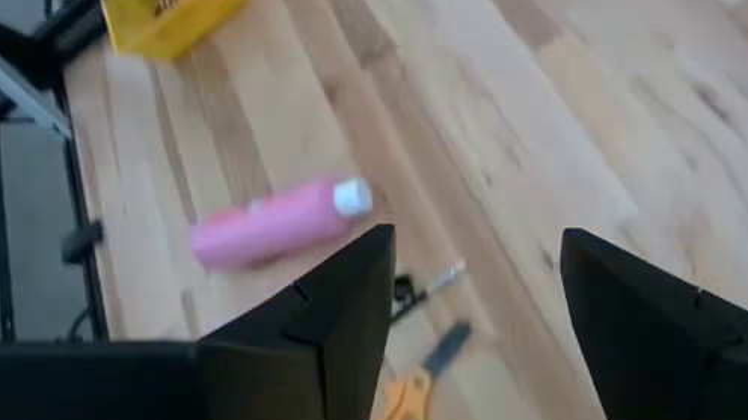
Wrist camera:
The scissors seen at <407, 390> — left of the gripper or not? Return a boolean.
true
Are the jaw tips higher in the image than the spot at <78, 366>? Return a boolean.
true
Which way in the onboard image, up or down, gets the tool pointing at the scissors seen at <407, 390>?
down
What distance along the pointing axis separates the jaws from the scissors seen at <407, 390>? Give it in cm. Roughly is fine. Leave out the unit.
18
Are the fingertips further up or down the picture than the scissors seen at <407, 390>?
up
